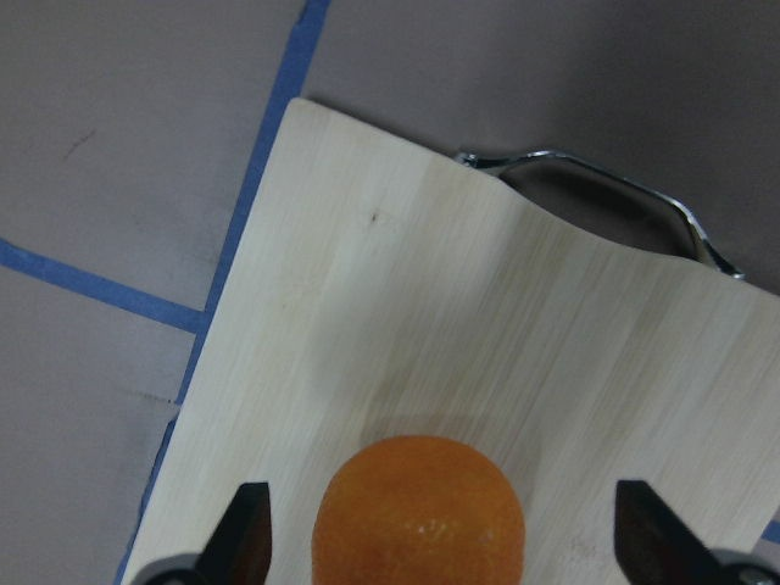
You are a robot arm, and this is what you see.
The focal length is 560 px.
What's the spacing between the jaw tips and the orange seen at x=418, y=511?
About 0.7 cm.
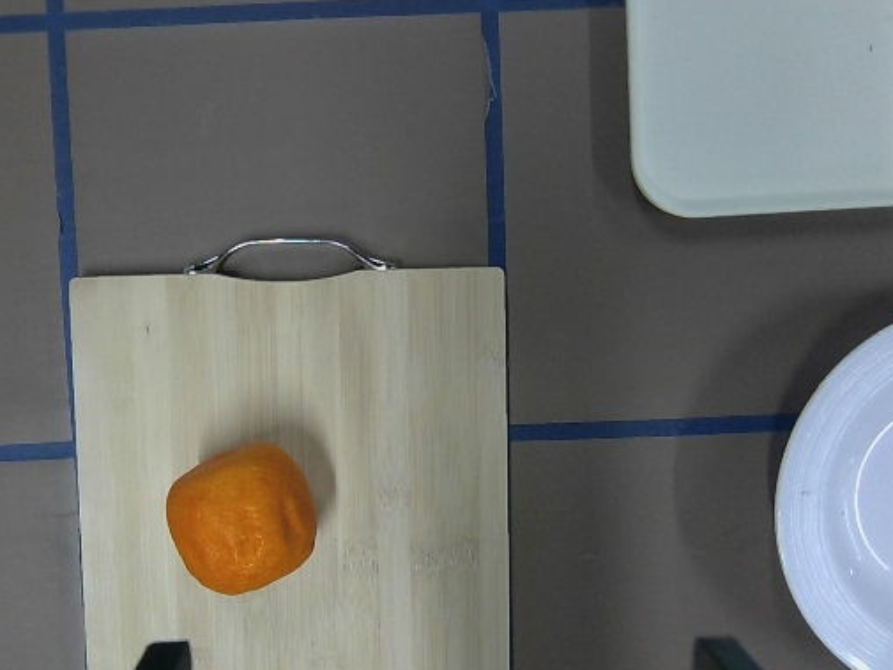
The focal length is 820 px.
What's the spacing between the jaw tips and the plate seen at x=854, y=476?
About 38.2 cm.
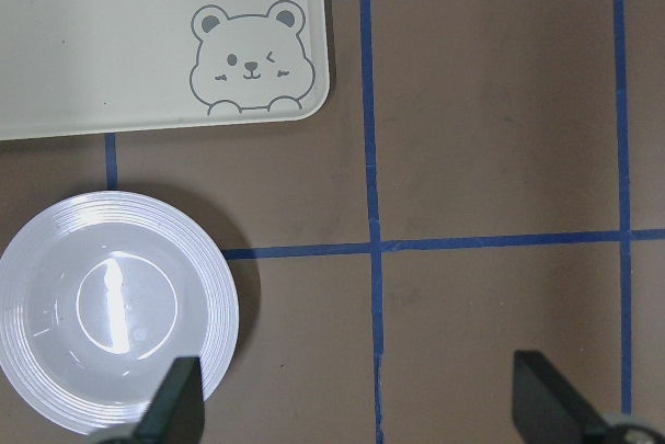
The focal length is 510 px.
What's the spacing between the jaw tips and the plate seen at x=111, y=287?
About 38.0 cm.
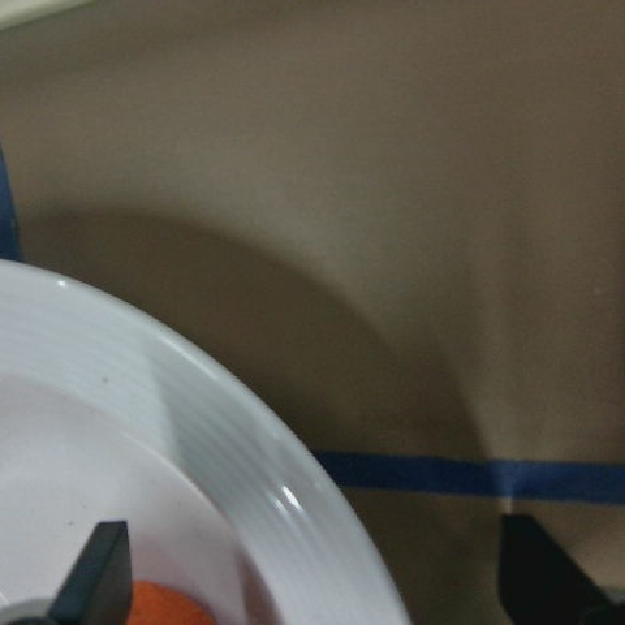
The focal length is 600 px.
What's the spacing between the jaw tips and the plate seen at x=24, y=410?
About 8.9 cm.
